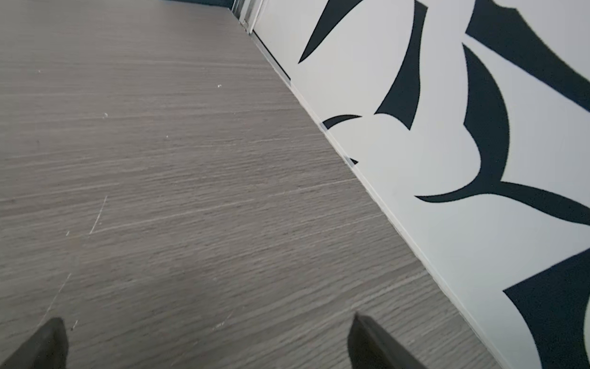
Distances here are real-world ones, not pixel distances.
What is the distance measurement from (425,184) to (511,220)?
0.231 feet

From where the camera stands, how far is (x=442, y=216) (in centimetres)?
35.9

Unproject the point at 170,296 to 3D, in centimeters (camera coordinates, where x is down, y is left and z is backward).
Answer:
(6.1, 7.4, -18.0)

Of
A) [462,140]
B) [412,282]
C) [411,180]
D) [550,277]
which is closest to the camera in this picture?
[412,282]

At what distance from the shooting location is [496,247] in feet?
1.088

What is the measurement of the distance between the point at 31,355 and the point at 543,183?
1.111ft

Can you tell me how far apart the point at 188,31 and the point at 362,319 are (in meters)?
0.378

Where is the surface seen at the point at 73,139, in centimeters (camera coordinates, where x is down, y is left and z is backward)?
(-3.1, 16.6, -20.4)

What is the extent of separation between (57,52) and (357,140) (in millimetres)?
345

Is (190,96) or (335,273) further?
(190,96)

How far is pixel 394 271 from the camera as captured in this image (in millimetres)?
282

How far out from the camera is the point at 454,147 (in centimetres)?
34.0

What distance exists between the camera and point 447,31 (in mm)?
325

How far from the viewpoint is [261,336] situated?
19.5 cm

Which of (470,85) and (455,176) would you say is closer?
(470,85)

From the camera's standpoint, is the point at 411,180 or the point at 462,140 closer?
the point at 462,140

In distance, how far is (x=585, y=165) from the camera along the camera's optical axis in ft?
0.925

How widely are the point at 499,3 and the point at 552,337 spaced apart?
0.246 meters

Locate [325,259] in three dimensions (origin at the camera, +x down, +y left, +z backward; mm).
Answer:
(51, -18, -255)

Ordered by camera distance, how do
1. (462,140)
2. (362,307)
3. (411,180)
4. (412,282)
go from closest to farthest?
(362,307) < (412,282) < (462,140) < (411,180)

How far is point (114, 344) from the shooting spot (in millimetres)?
152

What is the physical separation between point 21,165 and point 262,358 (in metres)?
0.189

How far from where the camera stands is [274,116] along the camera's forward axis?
0.339 meters
